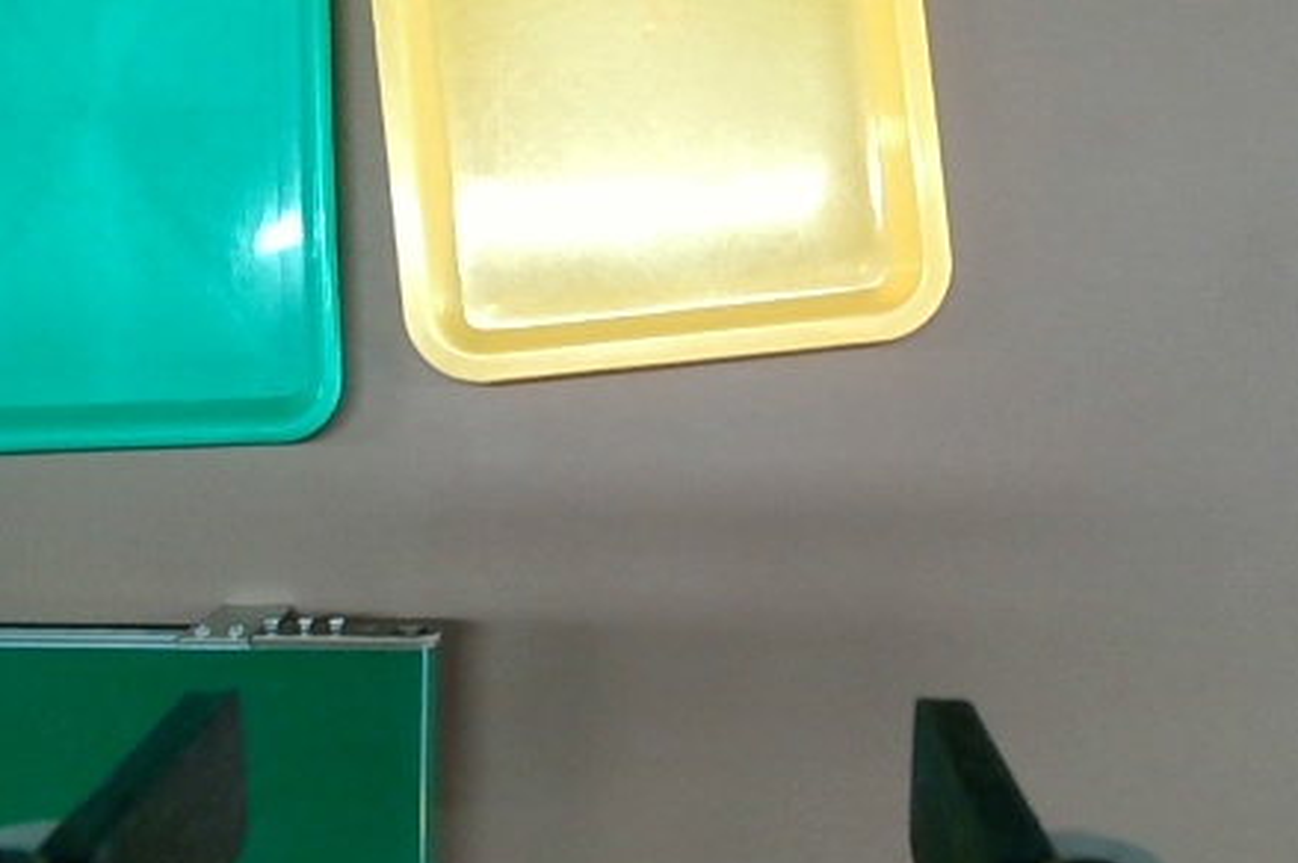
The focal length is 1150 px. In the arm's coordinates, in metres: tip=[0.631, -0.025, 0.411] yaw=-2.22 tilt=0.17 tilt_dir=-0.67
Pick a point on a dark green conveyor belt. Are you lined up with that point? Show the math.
Dark green conveyor belt: pixel (66, 775)
Going straight down, the gripper lands at: (633, 472)
Gap right in the picture ~ -0.252 m
Gap up in the picture ~ -0.125 m
Picture right, in the arm's axes = (cos(yaw), sin(yaw)) = (cos(-2.22), sin(-2.22)) = (-0.605, -0.797)
Picture up, in the arm's axes = (-sin(yaw), cos(yaw)) = (0.797, -0.605)
Move = gap right * picture right + gap up * picture up = -0.252 * (-0.605, -0.797) + (-0.125) * (0.797, -0.605) = (0.053, 0.276) m
Target = tip + move = (0.631, -0.025) + (0.053, 0.276) = (0.684, 0.251) m
Length of the move = sqrt(0.053**2 + 0.276**2) = 0.281 m
Lined up (within 0.02 m)? 0.281 >= 0.02, so no
